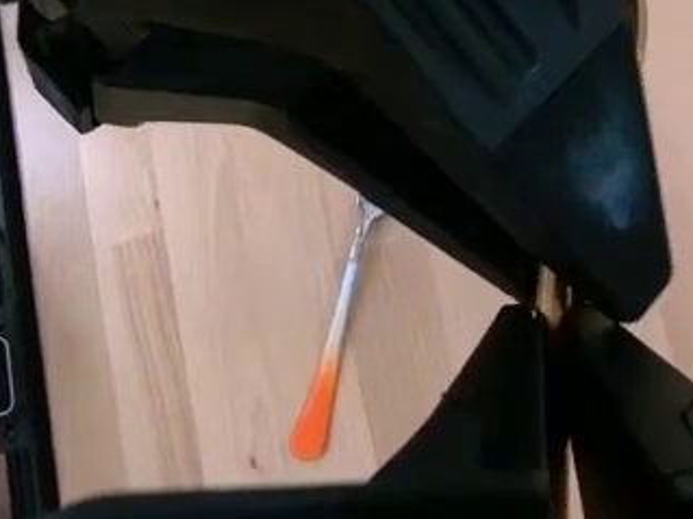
Question: camera to the spot at pixel column 77, row 150 distance pls
Reply in plain English.
Answer: Its depth is about 16.8 inches.

Question: From this vantage point, how far off is the spot at pixel column 485, row 66? Reply in plain English.
Answer: It's roughly 3.0 inches from the lens.

Question: Of the spot at pixel column 374, row 57 and the spot at pixel column 81, row 326, which one is farther from the camera? Reply in plain English.
Answer: The spot at pixel column 81, row 326 is deeper.

Question: Need the closer of the spot at pixel column 641, row 203 and the spot at pixel column 14, row 328 to the camera. Reply in plain English.
Answer: The spot at pixel column 641, row 203 is nearer the lens.

Question: Give the depth of the spot at pixel column 187, row 163 relative to the camera. Reply in plain English.
Answer: Estimated at 15.4 inches.

Question: Could you tell me how far apart the spot at pixel column 374, row 57 and the spot at pixel column 77, row 150 really are? Reply in plain English.
Answer: Around 15.1 inches.

